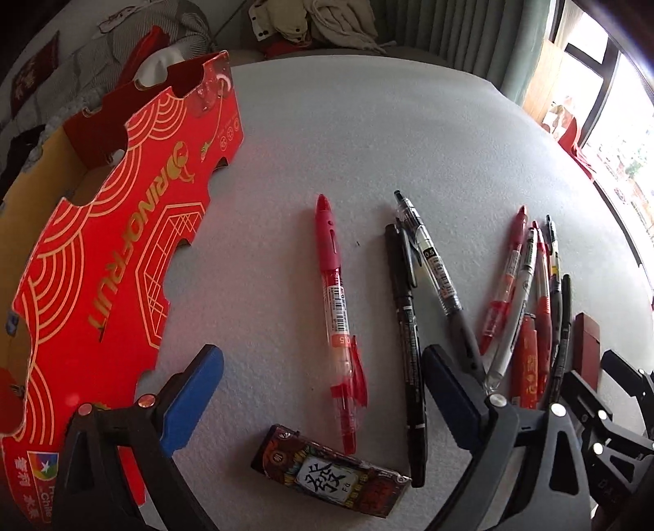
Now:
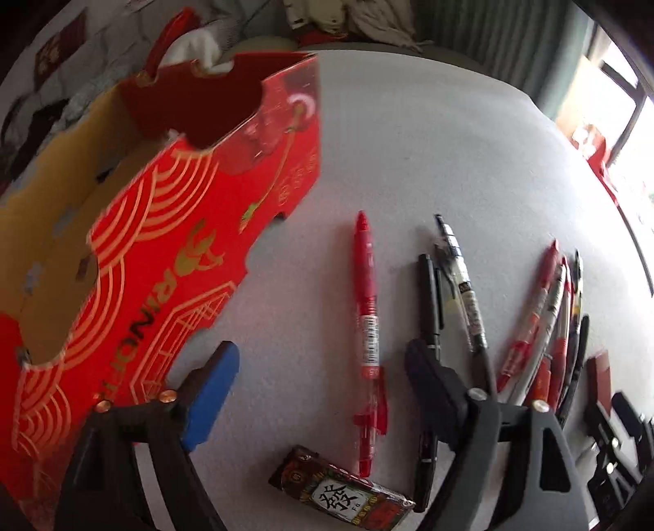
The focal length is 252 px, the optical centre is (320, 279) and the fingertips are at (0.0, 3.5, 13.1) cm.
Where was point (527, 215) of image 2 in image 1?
[493, 188]
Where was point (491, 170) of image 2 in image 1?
[451, 150]
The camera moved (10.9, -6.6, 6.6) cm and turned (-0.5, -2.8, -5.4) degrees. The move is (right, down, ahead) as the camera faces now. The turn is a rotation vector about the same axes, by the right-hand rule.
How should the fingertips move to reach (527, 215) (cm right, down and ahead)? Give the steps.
Same point in image 1: (493, 188)
Lens distortion: too large to triangulate
Depth ~ 16.7 cm
Right of the camera ~ 19.0 cm
Down from the camera ~ -5.9 cm
Offset = (right, down, depth) - fingertips = (19.0, -5.9, 16.7) - (0.0, 3.5, 13.1) = (19.0, -9.4, 3.6) cm
Between the fingers? no
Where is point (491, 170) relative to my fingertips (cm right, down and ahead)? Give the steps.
Same point in image 1: (451, 150)
Lens distortion: too large to triangulate
Depth ~ 18.9 cm
Right of the camera ~ 16.9 cm
Down from the camera ~ -10.8 cm
Offset = (right, down, depth) - fingertips = (16.9, -10.8, 18.9) - (0.0, 3.5, 13.1) = (16.9, -14.3, 5.8) cm
Between the fingers? no
